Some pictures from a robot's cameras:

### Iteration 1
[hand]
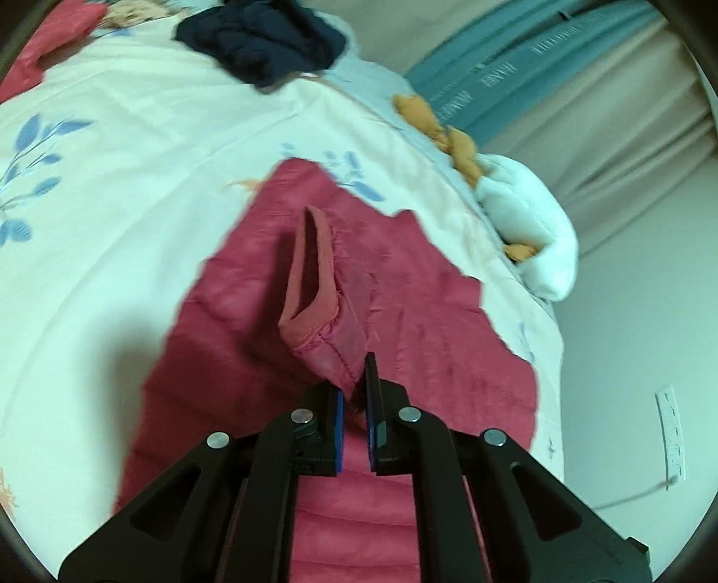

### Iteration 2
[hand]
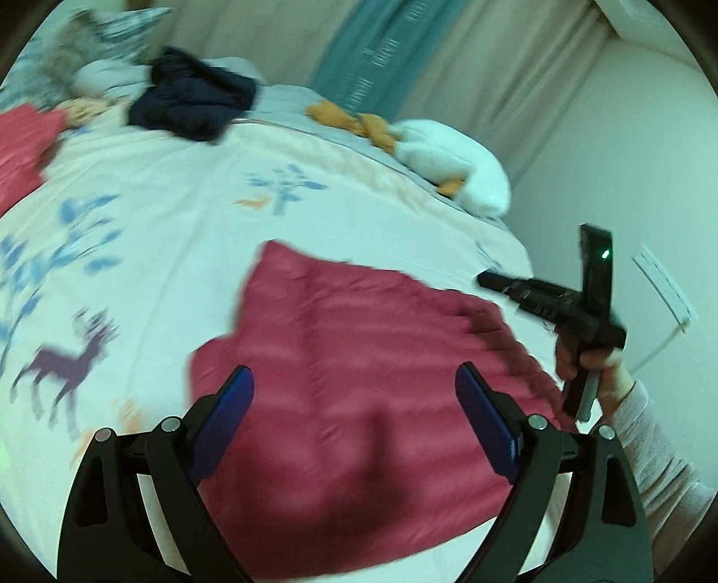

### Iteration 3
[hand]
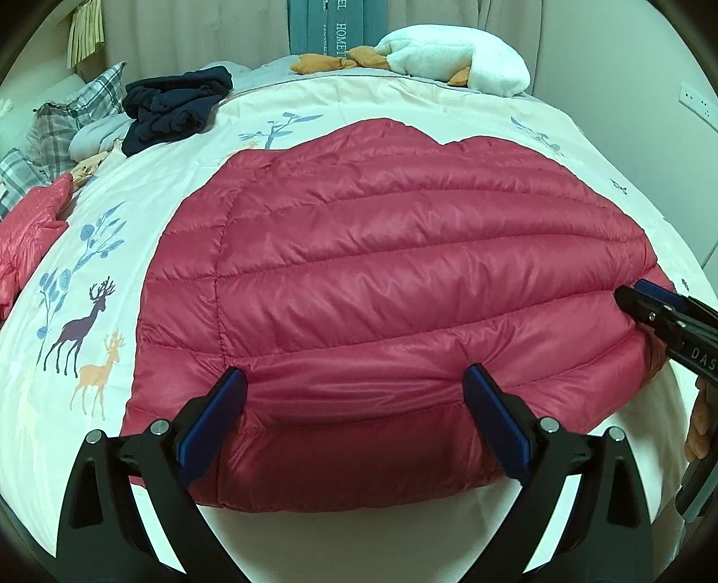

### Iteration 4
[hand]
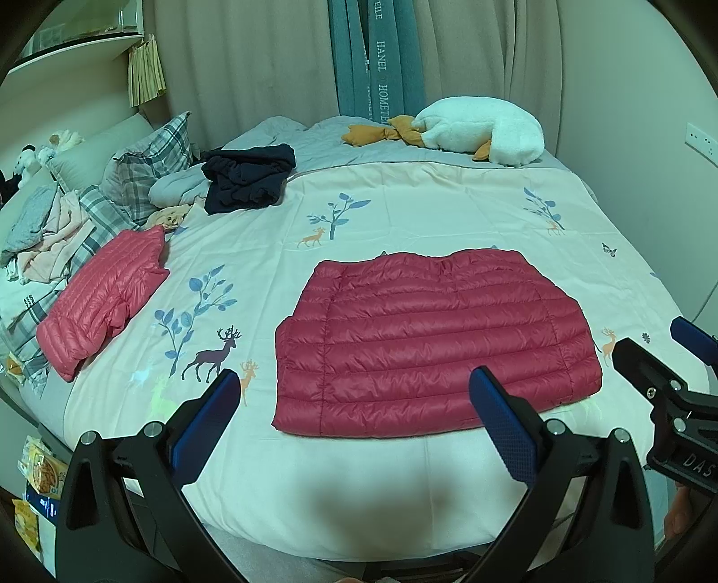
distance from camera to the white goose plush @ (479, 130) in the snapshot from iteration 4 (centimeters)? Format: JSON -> {"answer_cm": 75.3}
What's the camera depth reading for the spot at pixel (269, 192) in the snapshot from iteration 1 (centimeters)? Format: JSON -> {"answer_cm": 19.2}
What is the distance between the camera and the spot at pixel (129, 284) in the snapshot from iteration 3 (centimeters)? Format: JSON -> {"answer_cm": 19.9}
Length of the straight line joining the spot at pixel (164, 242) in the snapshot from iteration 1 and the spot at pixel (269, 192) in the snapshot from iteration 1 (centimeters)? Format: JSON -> {"answer_cm": 8.9}
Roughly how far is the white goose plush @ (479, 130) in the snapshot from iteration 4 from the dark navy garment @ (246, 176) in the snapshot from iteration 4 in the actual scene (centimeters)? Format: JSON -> {"answer_cm": 77.5}
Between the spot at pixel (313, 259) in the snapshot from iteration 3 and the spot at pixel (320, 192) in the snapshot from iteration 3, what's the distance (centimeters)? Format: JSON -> {"answer_cm": 4.2}
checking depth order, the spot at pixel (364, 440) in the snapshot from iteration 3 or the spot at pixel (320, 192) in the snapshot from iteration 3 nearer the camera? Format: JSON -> {"answer": "spot at pixel (364, 440) in the snapshot from iteration 3"}
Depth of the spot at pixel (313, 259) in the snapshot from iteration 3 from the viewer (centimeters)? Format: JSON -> {"answer_cm": 11.3}
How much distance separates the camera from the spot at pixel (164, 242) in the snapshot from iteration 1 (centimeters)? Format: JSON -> {"answer_cm": 16.6}
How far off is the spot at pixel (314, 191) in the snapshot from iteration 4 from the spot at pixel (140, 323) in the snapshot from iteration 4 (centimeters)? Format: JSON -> {"answer_cm": 61.1}
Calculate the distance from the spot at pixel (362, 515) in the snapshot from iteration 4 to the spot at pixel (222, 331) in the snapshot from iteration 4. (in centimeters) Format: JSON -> {"answer_cm": 37.1}
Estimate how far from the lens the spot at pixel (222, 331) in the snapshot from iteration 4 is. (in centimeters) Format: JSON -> {"answer_cm": 44.7}
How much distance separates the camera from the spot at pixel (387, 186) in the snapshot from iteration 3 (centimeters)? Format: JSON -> {"answer_cm": 13.0}
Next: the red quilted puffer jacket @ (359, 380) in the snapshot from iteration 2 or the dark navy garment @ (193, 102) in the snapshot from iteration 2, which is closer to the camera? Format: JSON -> {"answer": "red quilted puffer jacket"}
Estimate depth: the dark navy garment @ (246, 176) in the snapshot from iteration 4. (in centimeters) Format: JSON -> {"answer_cm": 74.1}
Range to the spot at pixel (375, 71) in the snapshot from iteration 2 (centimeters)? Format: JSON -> {"answer_cm": 103.1}
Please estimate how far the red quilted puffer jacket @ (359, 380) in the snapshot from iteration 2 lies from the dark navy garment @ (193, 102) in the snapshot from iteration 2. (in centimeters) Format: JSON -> {"answer_cm": 62.5}
